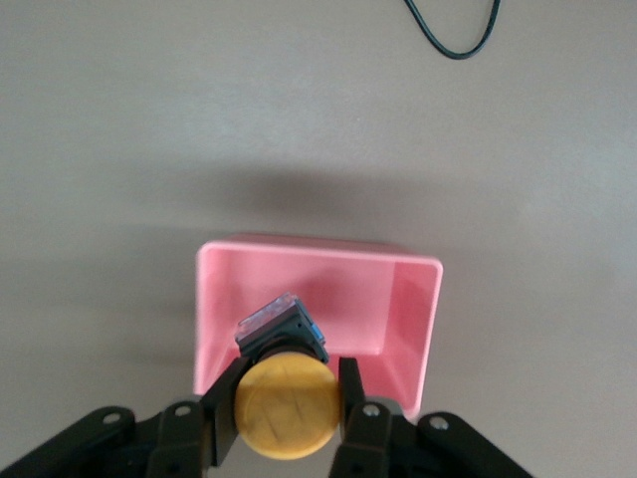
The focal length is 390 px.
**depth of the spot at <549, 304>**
About 32.1cm

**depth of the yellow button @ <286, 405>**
About 13.4cm

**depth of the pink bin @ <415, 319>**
About 26.3cm

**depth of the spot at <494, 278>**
About 31.2cm

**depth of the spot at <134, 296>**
About 28.7cm

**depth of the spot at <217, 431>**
About 11.8cm

